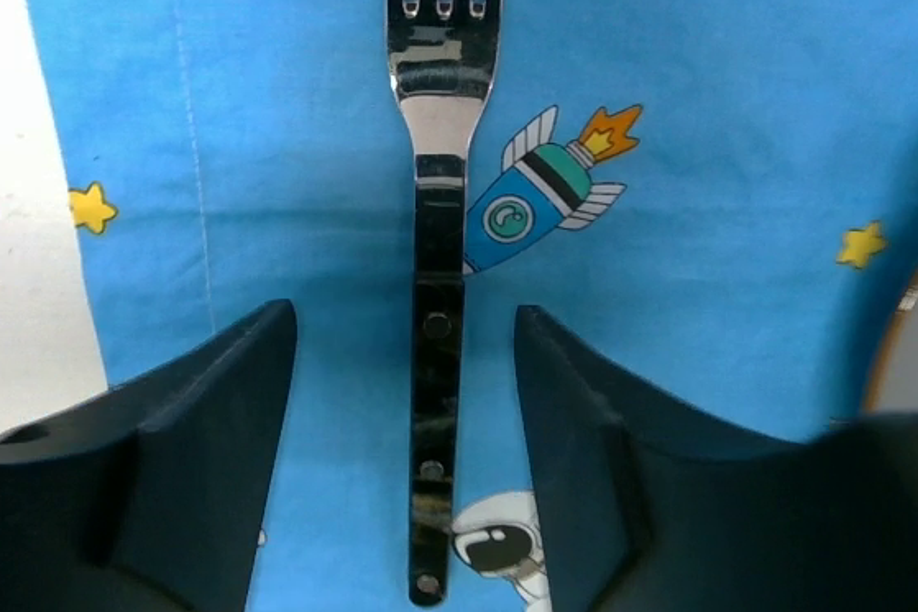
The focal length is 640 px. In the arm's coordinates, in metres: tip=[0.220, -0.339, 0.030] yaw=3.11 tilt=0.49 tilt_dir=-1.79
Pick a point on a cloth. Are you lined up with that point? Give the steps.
Cloth: at (733, 27)
Spot straight below the gripper: (403, 297)
Gap right in the picture ≈ 0.072 m
Gap up in the picture ≈ 0.063 m
Picture right, in the arm's axes = (cos(yaw), sin(yaw)) = (cos(3.11), sin(3.11)) = (-1.000, 0.032)
Picture up, in the arm's axes = (-sin(yaw), cos(yaw)) = (-0.032, -1.000)
Move = gap right · picture right + gap up · picture up = 0.072 · (-1.000, 0.032) + 0.063 · (-0.032, -1.000) = (-0.074, -0.061) m
Goal = tip + move = (0.220, -0.339) + (-0.074, -0.061) = (0.146, -0.400) m
Length of the move = √((-0.074)² + (-0.061)²) = 0.096 m
Lined up (within 0.02 m)? 0.096 ≥ 0.02, so no
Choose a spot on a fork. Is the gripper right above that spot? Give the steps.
Fork: at (440, 40)
Spot straight below the gripper: (403, 297)
Gap right in the picture ≈ 0.009 m
Gap up in the picture ≈ 0.060 m
Picture right, in the arm's axes = (cos(yaw), sin(yaw)) = (cos(3.11), sin(3.11)) = (-1.000, 0.032)
Picture up, in the arm's axes = (-sin(yaw), cos(yaw)) = (-0.032, -1.000)
Move = gap right · picture right + gap up · picture up = 0.009 · (-1.000, 0.032) + 0.060 · (-0.032, -1.000) = (-0.011, -0.060) m
Goal = tip + move = (0.220, -0.339) + (-0.011, -0.060) = (0.209, -0.399) m
Length of the move = √((-0.011)² + (-0.060)²) = 0.061 m
Lined up (within 0.02 m)? 0.061 ≥ 0.02, so no
